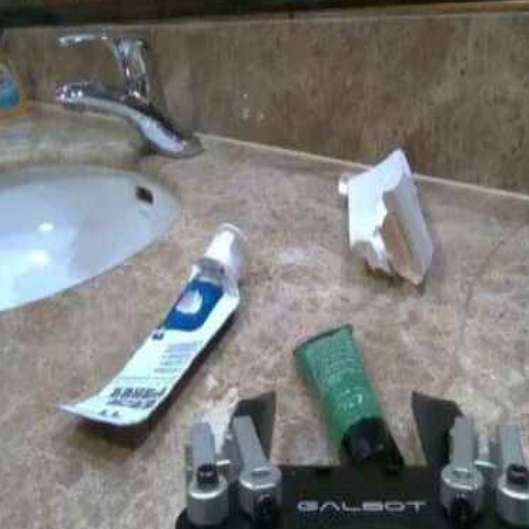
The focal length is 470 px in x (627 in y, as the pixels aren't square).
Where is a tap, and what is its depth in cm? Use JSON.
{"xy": [136, 103], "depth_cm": 61.6}
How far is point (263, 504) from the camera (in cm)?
12.0
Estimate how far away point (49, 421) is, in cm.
25.1
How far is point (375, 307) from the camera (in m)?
0.313
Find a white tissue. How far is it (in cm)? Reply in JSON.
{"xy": [389, 231], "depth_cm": 31.5}
